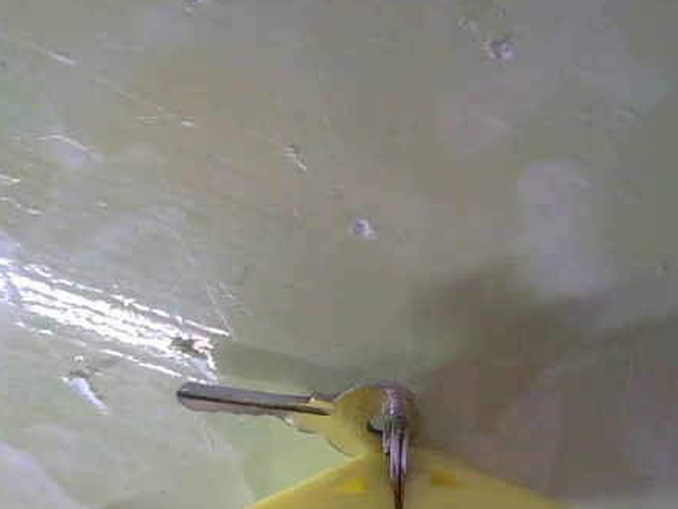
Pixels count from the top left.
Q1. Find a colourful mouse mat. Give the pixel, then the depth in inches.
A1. not in the image

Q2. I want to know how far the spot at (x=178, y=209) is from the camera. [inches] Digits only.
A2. 3.5

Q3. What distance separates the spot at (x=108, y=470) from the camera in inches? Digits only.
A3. 3.9

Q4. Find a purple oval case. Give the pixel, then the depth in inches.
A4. not in the image

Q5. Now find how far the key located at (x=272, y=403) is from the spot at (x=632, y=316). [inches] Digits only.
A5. 2.2

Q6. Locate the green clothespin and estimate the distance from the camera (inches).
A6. no green clothespin in view

